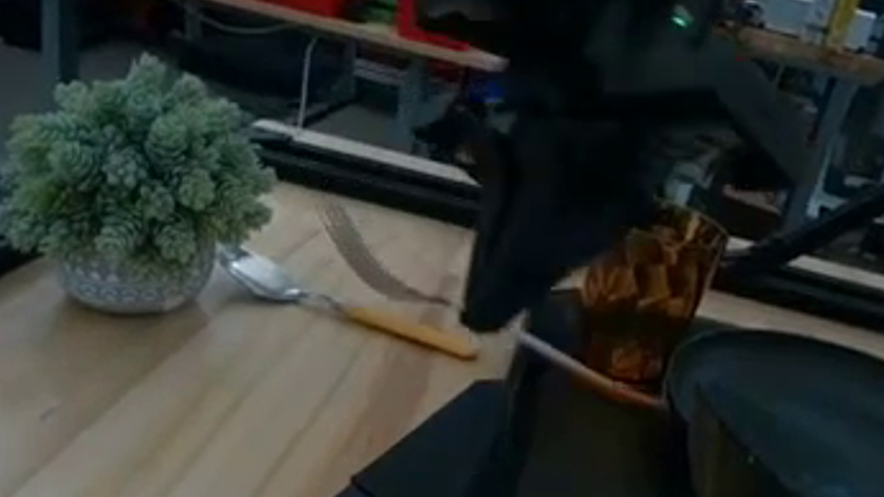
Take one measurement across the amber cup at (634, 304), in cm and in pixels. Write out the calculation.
Real span ≈ 11.8 cm
Opposite edges: (603, 371), (679, 209)
Apparent span = sqrt((679 - 603)^2 + (371 - 209)^2) = 179 px
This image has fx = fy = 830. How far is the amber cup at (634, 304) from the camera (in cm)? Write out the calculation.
Depth = focal length * real span / apparent span = 830 * 11.8 / 179 = 54.7 cm
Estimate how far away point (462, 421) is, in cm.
9.1
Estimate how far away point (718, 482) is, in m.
0.094
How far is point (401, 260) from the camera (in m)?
0.677
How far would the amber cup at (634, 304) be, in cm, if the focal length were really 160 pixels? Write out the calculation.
Depth = focal length * real span / apparent span = 160 * 11.8 / 179 = 10.5 cm
